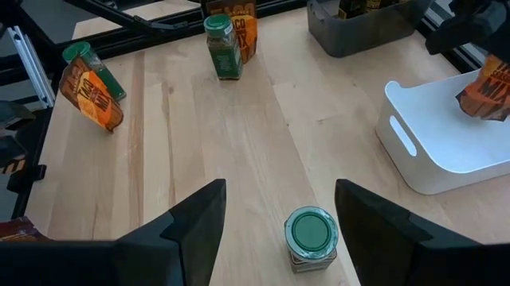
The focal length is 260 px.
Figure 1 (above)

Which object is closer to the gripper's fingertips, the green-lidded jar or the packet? the green-lidded jar
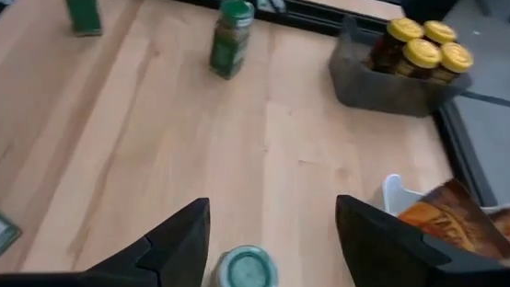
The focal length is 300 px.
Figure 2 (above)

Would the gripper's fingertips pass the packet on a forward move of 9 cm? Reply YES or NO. NO
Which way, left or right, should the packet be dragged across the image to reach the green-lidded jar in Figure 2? left
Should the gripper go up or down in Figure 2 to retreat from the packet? up
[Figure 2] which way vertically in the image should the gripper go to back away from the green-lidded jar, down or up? down
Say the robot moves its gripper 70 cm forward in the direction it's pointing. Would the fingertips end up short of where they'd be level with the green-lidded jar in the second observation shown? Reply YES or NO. NO
